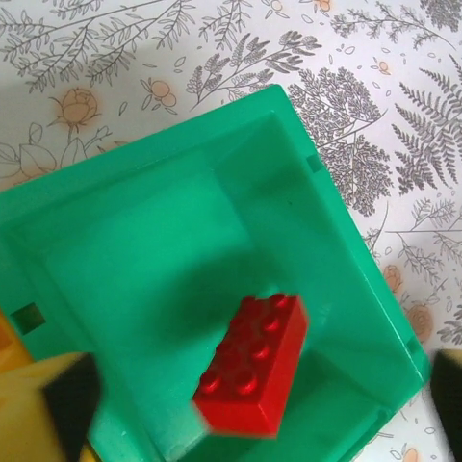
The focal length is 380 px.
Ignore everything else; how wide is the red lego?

3.3cm

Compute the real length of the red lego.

5.8cm

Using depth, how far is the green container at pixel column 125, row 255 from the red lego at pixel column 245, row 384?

9.1cm

